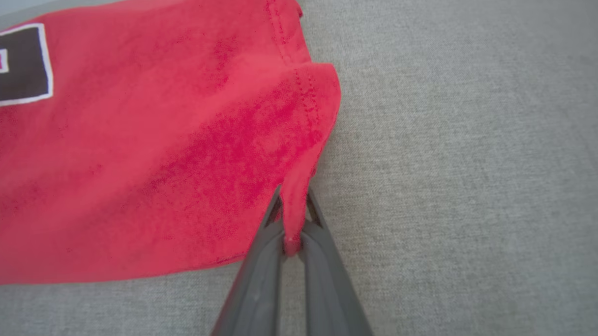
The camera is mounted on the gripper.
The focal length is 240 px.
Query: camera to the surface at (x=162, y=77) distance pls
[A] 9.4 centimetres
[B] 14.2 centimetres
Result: B
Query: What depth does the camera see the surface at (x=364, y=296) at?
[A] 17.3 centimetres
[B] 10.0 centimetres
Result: B
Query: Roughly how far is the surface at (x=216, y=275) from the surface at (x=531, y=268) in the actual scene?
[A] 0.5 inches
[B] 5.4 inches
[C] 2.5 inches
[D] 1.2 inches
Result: B
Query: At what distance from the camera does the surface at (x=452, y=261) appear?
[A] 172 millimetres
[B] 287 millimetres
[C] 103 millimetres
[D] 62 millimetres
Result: C
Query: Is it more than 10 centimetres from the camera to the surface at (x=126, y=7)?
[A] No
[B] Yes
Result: B
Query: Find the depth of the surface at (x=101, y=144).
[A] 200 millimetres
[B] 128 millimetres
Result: B
